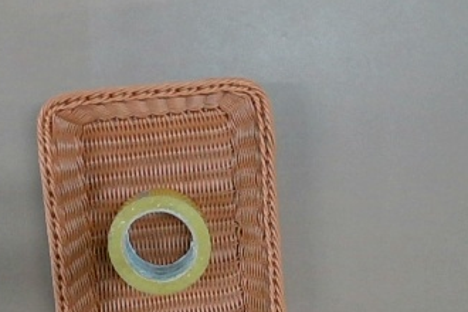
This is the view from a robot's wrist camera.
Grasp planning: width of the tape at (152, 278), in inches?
Around 4.3 inches
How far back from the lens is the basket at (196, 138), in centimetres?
Around 63.1 centimetres
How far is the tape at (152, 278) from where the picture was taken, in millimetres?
Around 608 millimetres
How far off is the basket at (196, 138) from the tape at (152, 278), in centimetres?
Around 16.5 centimetres
